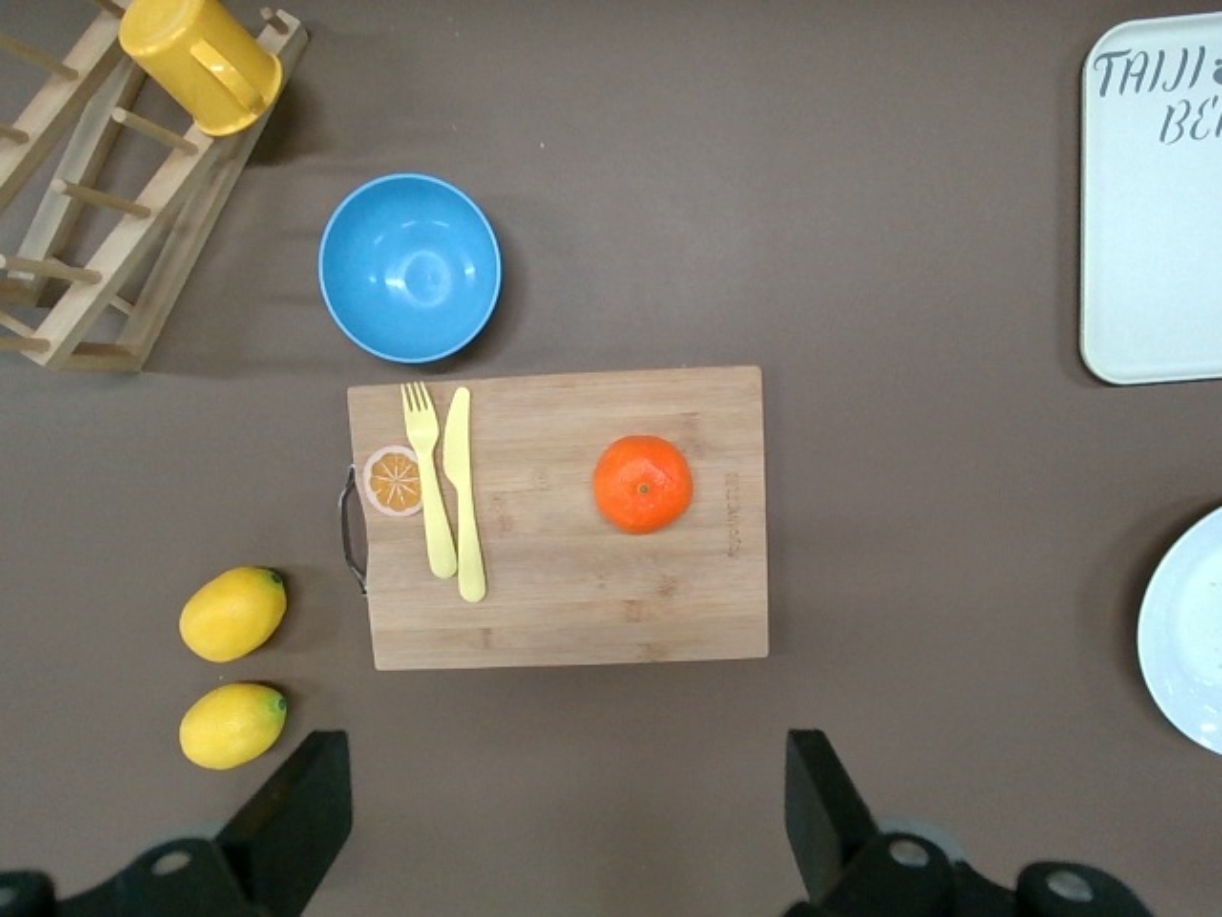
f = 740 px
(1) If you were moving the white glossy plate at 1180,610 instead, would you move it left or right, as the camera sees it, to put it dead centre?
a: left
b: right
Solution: a: left
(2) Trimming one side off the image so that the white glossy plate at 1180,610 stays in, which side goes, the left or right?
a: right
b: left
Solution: b: left
